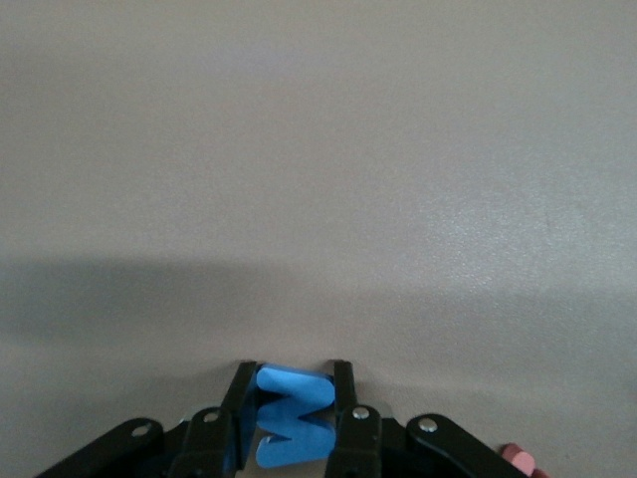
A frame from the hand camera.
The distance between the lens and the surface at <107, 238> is 17 centimeters.
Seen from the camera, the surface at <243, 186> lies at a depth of 17 centimeters.
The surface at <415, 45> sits 17 centimeters from the camera.
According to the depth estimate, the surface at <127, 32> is 17 centimeters from the camera.
